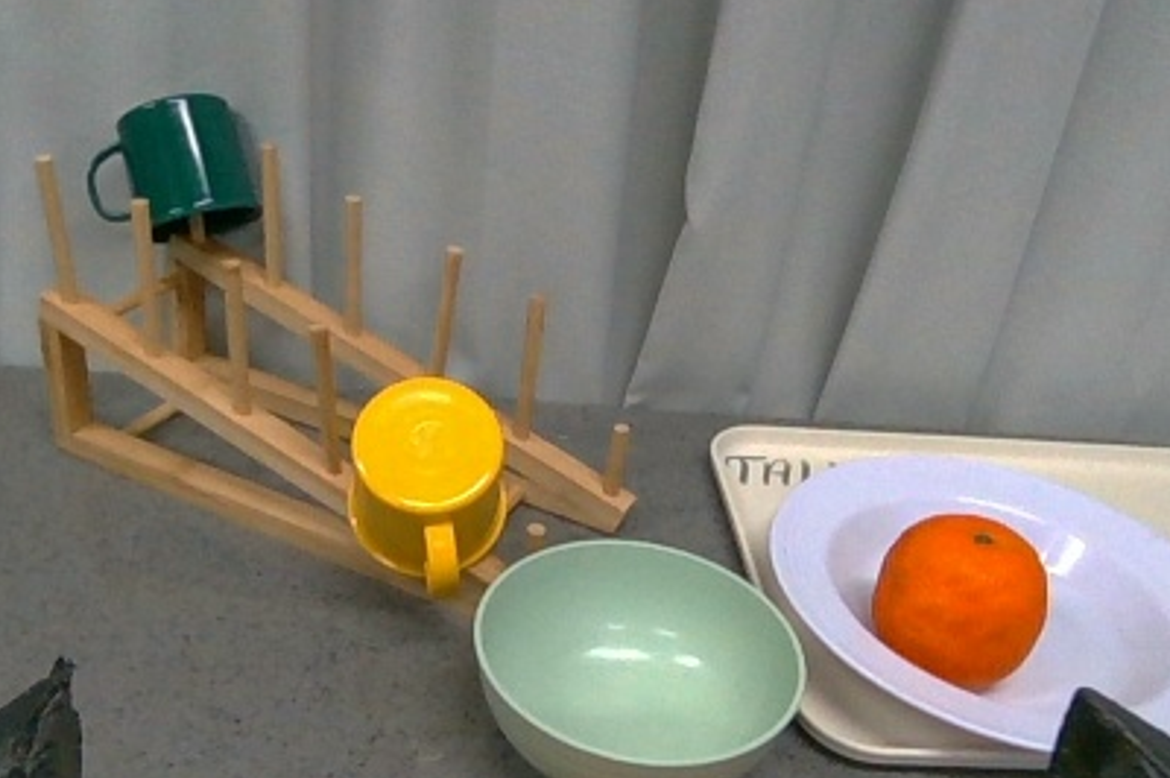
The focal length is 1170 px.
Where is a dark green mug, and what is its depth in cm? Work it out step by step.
Location: (188, 168)
Endpoints: (146, 104), (182, 228)
Apparent span = √((182 − 146)² + (228 − 104)²) = 129 px
Physical span ≈ 7.1 cm
Distance = focal length × physical span / apparent span = 1170 × 7.1 / 129 = 64.4 cm
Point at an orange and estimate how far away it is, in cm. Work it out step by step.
Location: (960, 592)
Endpoints: (927, 667), (1000, 520)
Apparent span = √((1000 − 927)² + (667 − 520)²) = 164 px
Physical span ≈ 7.7 cm
Distance = focal length × physical span / apparent span = 1170 × 7.7 / 164 = 54.9 cm
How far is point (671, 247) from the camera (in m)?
0.723
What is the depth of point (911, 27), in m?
0.651
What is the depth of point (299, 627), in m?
0.569
